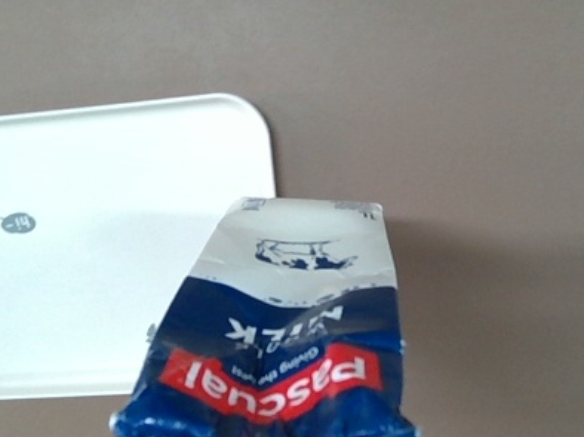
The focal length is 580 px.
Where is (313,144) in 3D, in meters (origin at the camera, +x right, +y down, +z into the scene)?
(0.016, -0.052, 0.416)

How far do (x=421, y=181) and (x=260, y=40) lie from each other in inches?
5.89

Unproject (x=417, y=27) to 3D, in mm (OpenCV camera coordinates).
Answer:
(85, -128, 395)

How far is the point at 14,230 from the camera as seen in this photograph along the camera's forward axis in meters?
0.452

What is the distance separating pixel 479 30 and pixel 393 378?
329 millimetres

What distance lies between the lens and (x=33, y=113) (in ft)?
1.422

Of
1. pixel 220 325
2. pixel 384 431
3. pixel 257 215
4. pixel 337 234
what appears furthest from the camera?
pixel 257 215

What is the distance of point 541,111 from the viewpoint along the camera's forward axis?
39.4 centimetres

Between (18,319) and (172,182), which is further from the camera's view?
(18,319)

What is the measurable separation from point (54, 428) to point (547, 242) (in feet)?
1.396

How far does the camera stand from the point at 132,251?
0.444m

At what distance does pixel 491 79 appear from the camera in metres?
0.395

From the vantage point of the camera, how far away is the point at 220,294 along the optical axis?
172 mm

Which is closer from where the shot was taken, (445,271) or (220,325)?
(220,325)

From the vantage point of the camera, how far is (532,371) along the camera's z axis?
0.425 meters

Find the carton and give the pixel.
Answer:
[274,399]

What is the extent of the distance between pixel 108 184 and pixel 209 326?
0.312 meters

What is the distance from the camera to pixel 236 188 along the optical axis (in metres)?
0.426
